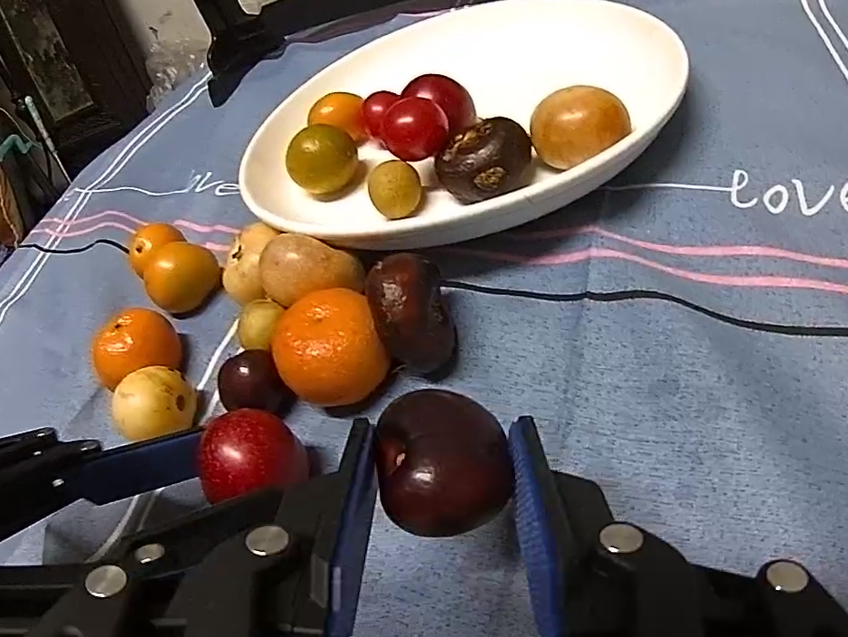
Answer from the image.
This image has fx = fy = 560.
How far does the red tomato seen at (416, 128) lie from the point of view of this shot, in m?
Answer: 0.247 m
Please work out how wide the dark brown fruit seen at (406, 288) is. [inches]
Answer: 1.0 in
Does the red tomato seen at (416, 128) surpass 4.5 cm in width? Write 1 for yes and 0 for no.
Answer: 0
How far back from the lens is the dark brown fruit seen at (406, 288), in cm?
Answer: 18.7 cm
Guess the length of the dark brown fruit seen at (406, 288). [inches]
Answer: 1.7 in
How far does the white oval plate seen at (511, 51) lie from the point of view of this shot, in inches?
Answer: 13.7 in
